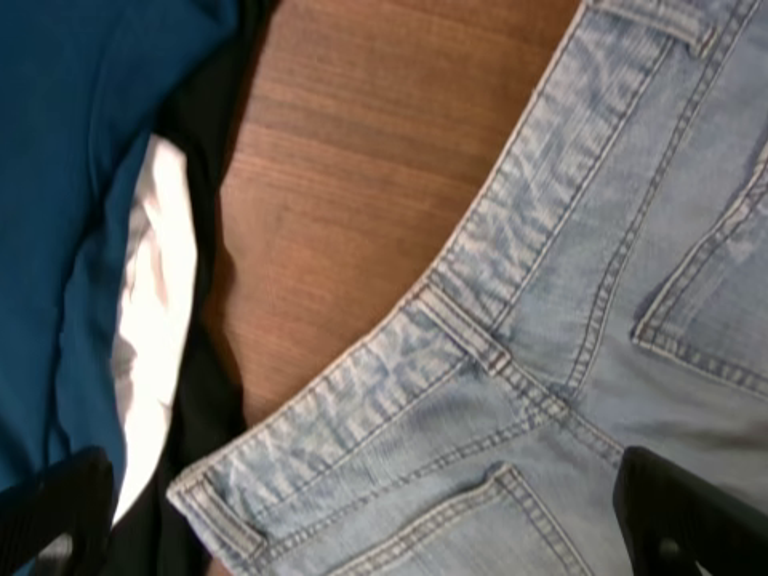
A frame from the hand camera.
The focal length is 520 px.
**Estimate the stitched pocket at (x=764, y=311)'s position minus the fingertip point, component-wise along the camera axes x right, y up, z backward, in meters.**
(0.188, 0.023, -0.149)

